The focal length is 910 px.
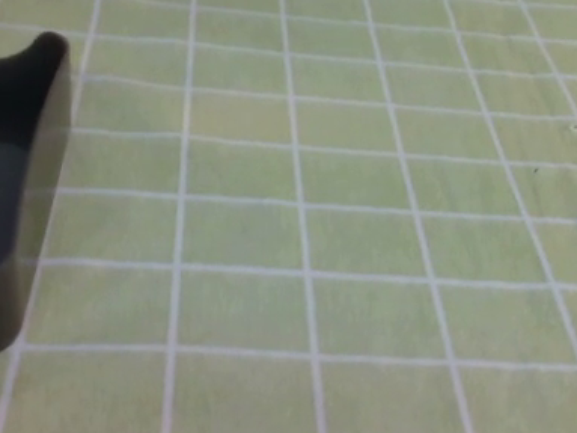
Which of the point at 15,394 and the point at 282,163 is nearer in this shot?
the point at 15,394

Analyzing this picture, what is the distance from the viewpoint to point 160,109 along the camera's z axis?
21.72 inches

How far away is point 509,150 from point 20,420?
340mm

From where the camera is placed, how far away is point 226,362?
1.368 feet

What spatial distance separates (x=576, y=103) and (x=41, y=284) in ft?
1.265

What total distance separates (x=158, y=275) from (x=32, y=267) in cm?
5.9

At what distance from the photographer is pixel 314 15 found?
0.661 metres

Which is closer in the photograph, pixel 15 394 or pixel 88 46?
pixel 15 394

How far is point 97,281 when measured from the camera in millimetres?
442

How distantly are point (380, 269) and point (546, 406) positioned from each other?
0.108m

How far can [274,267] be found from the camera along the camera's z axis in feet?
1.531

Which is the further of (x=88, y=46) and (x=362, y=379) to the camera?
(x=88, y=46)

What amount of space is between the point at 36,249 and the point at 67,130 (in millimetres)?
93

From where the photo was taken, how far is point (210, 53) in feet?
1.981

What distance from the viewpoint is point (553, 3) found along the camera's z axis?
0.733 meters

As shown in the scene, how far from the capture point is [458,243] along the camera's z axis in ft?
1.644

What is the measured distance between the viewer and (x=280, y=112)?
568mm

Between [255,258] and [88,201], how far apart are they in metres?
0.093

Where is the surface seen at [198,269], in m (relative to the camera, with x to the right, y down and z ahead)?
(-0.045, 0.026, 0.458)

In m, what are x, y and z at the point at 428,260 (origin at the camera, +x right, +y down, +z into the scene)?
(0.075, 0.024, 0.488)

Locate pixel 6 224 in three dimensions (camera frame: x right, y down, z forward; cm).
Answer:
(-14.2, 0.4, 46.8)
